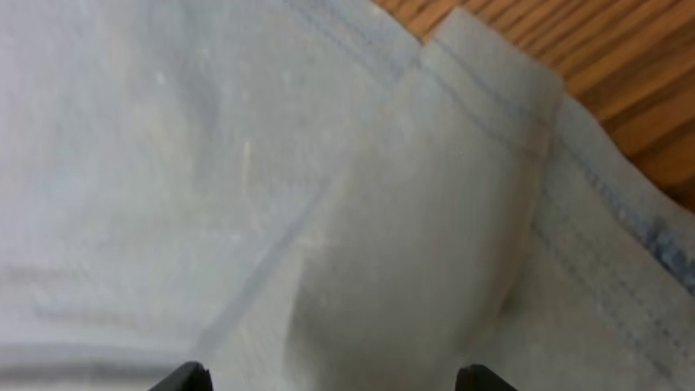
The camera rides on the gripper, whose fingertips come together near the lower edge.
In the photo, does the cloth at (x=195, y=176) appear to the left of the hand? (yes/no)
Yes.
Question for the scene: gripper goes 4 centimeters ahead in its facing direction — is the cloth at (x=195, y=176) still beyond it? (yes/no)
Yes.
